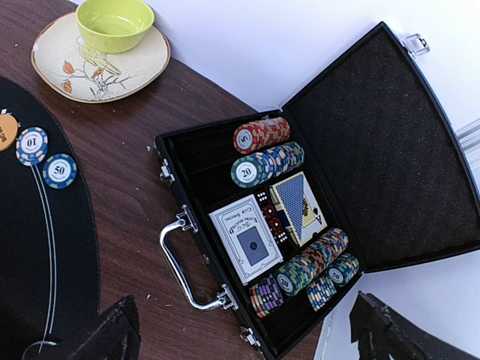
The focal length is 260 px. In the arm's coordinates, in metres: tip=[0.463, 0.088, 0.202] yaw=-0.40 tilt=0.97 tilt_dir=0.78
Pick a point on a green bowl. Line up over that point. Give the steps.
Green bowl: at (112, 25)
Where the gripper would land: (161, 299)
Gap right in the image ≈ -0.143 m
Gap up in the image ≈ 0.349 m
Image right, in the arm's axes = (cos(yaw), sin(yaw)) = (cos(-0.40), sin(-0.40)) = (0.921, -0.389)
Image up, in the arm's axes = (-sin(yaw), cos(yaw)) = (0.389, 0.921)
Move = gap right × image right + gap up × image up = -0.143 × (0.921, -0.389) + 0.349 × (0.389, 0.921) = (0.004, 0.377) m
Goal = tip + move = (0.463, 0.088) + (0.004, 0.377) = (0.467, 0.465) m
Length of the move = √(0.004² + 0.377²) = 0.377 m
Lined up before the move (within 0.02 m)? 0.377 ≥ 0.02, so no
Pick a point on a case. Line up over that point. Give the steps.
Case: at (385, 169)
Where the gripper would land: (161, 299)
Gap right in the image ≈ 0.239 m
Gap up in the image ≈ 0.150 m
Image right, in the arm's axes = (cos(yaw), sin(yaw)) = (cos(-0.40), sin(-0.40)) = (0.921, -0.389)
Image up, in the arm's axes = (-sin(yaw), cos(yaw)) = (0.389, 0.921)
Move = gap right × image right + gap up × image up = 0.239 × (0.921, -0.389) + 0.150 × (0.389, 0.921) = (0.278, 0.045) m
Goal = tip + move = (0.463, 0.088) + (0.278, 0.045) = (0.741, 0.133) m
Length of the move = √(0.278² + 0.045²) = 0.282 m
Lined up before the move (within 0.02 m)? 0.282 ≥ 0.02, so no
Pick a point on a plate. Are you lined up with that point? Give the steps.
Plate: at (87, 75)
Where the gripper would land: (161, 299)
Gap right in the image ≈ -0.144 m
Gap up in the image ≈ 0.253 m
Image right, in the arm's axes = (cos(yaw), sin(yaw)) = (cos(-0.40), sin(-0.40)) = (0.921, -0.389)
Image up, in the arm's axes = (-sin(yaw), cos(yaw)) = (0.389, 0.921)
Move = gap right × image right + gap up × image up = -0.144 × (0.921, -0.389) + 0.253 × (0.389, 0.921) = (-0.034, 0.289) m
Goal = tip + move = (0.463, 0.088) + (-0.034, 0.289) = (0.429, 0.377) m
Length of the move = √((-0.034)² + 0.289²) = 0.291 m
Lined up (within 0.02 m)? 0.291 ≥ 0.02, so no
